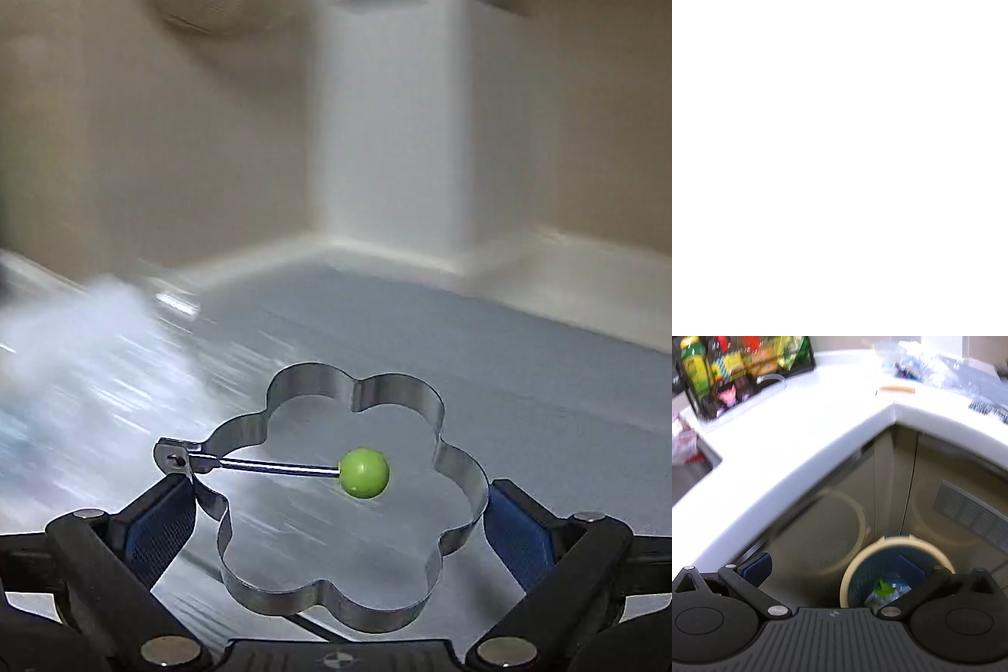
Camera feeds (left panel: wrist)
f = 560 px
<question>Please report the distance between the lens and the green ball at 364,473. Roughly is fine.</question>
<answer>138 millimeters</answer>
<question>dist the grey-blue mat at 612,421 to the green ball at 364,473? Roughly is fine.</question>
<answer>226 millimeters</answer>
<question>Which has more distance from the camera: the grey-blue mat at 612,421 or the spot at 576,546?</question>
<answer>The grey-blue mat at 612,421</answer>
